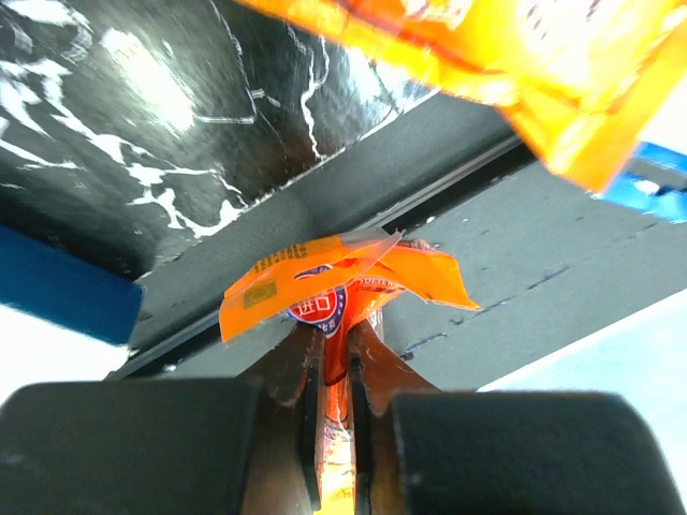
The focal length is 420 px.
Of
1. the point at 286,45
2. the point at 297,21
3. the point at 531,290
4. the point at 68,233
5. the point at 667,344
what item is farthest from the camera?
the point at 667,344

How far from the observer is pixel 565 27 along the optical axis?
8.6cm

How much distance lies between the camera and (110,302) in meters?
0.15

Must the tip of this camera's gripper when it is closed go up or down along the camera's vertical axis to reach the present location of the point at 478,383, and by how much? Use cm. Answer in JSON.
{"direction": "down", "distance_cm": 4.9}

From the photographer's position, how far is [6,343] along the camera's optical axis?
12.6 cm

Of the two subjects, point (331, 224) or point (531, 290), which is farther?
point (531, 290)

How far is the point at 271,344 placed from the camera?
19.2cm

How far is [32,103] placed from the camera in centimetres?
12.0

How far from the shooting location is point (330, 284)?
0.359 feet

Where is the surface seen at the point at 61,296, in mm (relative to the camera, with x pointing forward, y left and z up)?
(135, 92, -11)

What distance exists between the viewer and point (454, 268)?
12.4 centimetres

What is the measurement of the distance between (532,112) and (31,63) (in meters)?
0.14

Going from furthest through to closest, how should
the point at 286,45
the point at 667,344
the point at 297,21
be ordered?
the point at 667,344 > the point at 286,45 > the point at 297,21

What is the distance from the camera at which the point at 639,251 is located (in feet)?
0.63

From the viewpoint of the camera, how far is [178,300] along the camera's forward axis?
173 millimetres

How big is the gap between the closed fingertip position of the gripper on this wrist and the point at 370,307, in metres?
0.03

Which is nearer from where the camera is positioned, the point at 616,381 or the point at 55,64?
the point at 55,64

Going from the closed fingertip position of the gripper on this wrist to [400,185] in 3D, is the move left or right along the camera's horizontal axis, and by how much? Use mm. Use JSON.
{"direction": "right", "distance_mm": 23}

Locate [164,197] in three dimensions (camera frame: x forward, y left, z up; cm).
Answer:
(14.4, 6.2, 2.2)

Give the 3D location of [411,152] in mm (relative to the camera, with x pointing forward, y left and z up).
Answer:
(152, -24, 39)

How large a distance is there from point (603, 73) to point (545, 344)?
0.16 m

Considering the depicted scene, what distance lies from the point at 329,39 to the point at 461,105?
51mm

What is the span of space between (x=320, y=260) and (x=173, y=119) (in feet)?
0.22

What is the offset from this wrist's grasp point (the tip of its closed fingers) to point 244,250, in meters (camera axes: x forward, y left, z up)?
(0.016, 0.038, 0.024)

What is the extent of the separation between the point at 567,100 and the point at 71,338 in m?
0.15

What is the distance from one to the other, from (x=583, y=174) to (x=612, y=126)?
0.041 ft
